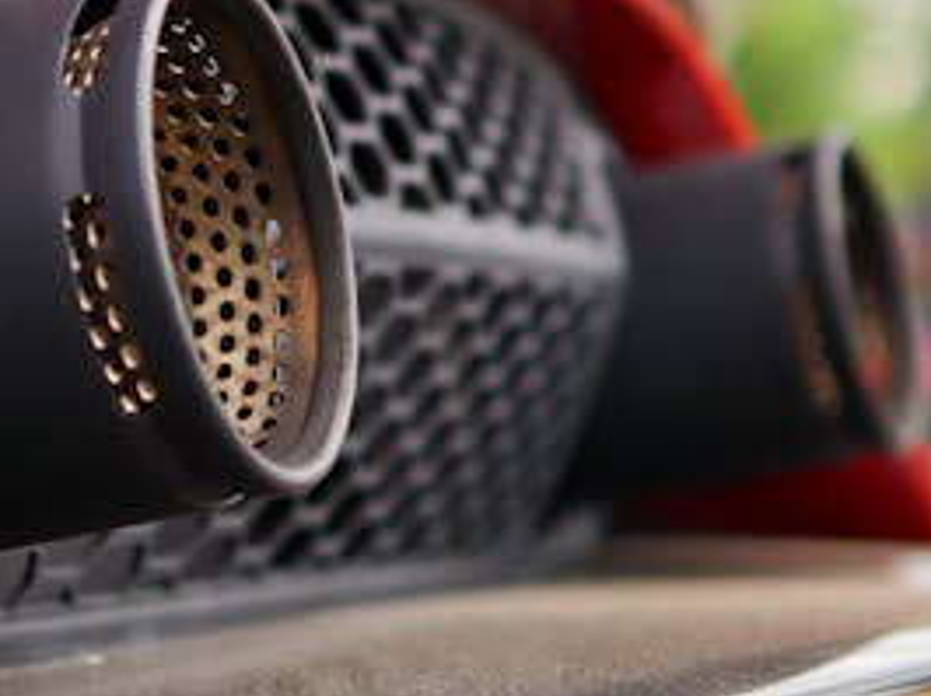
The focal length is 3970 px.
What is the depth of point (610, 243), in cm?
115.9
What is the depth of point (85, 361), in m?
0.799
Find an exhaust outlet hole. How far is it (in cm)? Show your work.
Position in the image: (225, 225)
Opposite edges: (194, 1), (271, 438)
Span in the image = sqrt((271 - 194)**2 + (438 - 1)**2) = 444 px
True span ~ 9.9 cm
Distance = focal length * true span / span in the image = 3970 * 9.9 / 444 = 88.5 cm
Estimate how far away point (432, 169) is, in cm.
109.3
